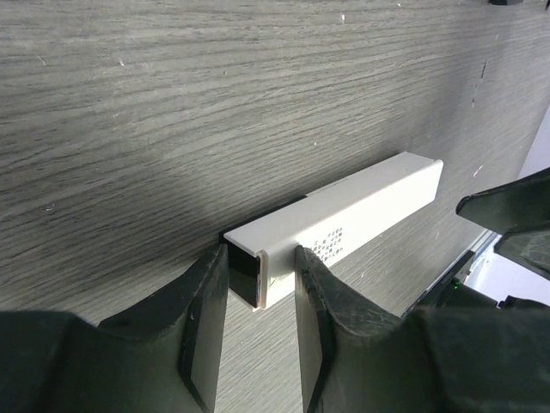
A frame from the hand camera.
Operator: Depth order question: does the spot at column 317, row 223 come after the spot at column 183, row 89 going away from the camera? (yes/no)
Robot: yes
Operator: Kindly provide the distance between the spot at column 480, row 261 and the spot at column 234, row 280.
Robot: approx. 65.7 cm
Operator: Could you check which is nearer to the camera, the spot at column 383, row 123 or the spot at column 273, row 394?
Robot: the spot at column 383, row 123
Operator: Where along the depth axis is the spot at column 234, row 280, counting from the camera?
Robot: approx. 15.2 cm
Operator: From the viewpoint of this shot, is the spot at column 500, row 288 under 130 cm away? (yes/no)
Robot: yes
